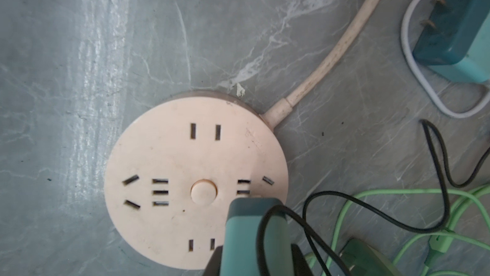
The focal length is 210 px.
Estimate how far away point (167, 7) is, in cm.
11.6
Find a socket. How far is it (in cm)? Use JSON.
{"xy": [200, 245], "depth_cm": 12.5}
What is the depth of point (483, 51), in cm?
13.1
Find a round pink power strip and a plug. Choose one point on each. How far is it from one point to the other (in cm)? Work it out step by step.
Round pink power strip: pixel (177, 163), depth ≈ 11.0 cm
Plug: pixel (250, 230), depth ≈ 8.1 cm
Offset across the image ≈ 4.5 cm
Depth offset = 11.0 - 8.1 = 2.9 cm
Straight-line distance = sqrt(offset across the image^2 + depth offset^2) = sqrt(4.5^2 + 2.9^2) = 5.4 cm
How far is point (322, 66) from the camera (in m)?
0.138
